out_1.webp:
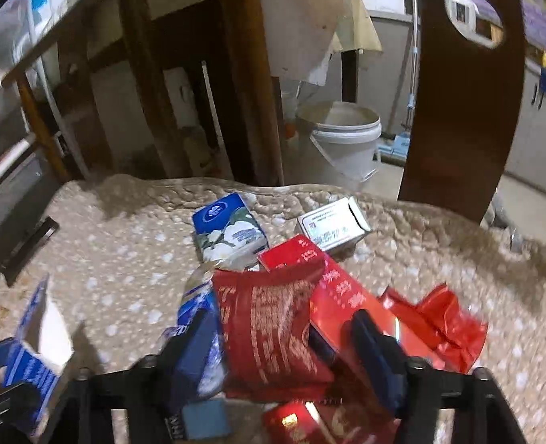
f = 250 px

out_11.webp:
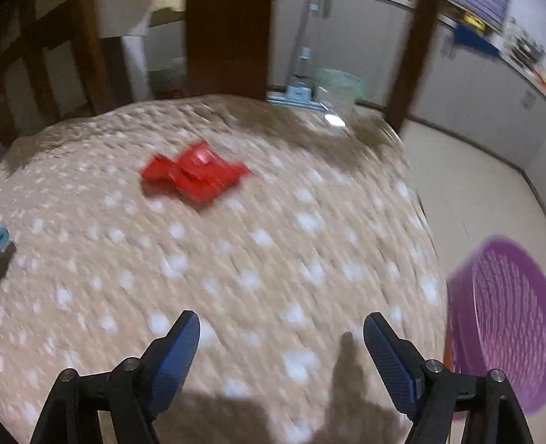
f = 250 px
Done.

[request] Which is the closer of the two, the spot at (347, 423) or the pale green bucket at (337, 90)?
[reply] The spot at (347, 423)
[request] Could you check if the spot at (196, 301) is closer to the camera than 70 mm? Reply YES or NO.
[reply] NO
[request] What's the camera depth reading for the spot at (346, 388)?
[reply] 101 mm
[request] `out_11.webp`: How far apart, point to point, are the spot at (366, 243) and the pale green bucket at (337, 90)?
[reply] 1137 mm
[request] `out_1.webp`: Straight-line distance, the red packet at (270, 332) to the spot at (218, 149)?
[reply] 1270 mm
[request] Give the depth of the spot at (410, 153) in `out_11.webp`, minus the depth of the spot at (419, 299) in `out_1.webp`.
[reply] 857 mm
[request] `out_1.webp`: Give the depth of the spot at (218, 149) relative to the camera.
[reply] 1269 mm
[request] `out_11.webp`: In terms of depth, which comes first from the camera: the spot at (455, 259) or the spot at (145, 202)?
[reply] The spot at (145, 202)
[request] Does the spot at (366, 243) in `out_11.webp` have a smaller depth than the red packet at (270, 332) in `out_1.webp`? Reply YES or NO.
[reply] NO
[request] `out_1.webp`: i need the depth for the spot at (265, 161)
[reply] 230 mm
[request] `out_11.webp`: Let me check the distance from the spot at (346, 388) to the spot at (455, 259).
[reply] 804 mm
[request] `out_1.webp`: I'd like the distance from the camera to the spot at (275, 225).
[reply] 237 mm
